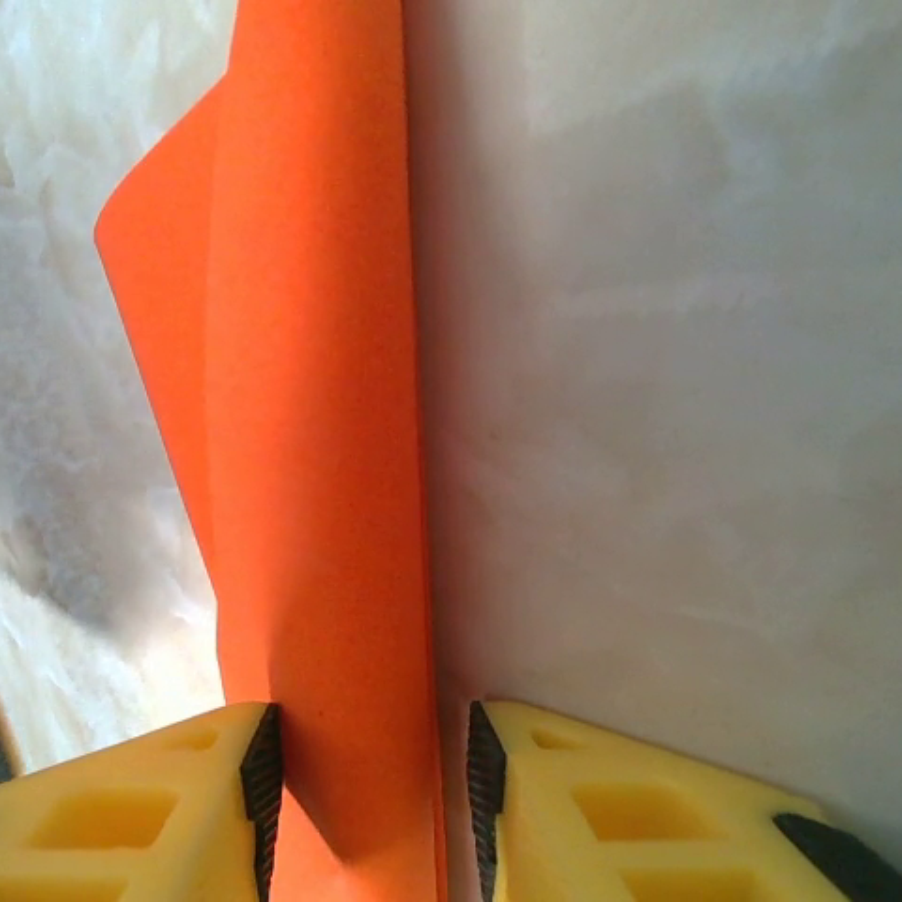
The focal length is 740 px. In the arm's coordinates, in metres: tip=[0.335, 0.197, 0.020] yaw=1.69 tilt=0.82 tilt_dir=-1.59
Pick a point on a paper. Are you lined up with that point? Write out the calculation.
Paper: pixel (316, 374)
Spot straight below the gripper: (377, 738)
Offset right in the picture ≈ 0.000 m
Offset up in the picture ≈ 0.048 m
Picture right, in the arm's axes = (cos(yaw), sin(yaw)) = (cos(1.69), sin(1.69)) = (-0.119, 0.993)
Picture up, in the arm's axes = (-sin(yaw), cos(yaw)) = (-0.993, -0.119)
Move = offset right × picture right + offset up × picture up = 0.000 × (-0.119, 0.993) + 0.048 × (-0.993, -0.119) = (-0.048, -0.006) m
New position = tip + move = (0.335, 0.197) + (-0.048, -0.006) = (0.287, 0.191) m
Length of the move = √((-0.048)² + (-0.006)²) = 0.048 m
Lined up (within 0.02 m)? 0.048 ≥ 0.02, so no
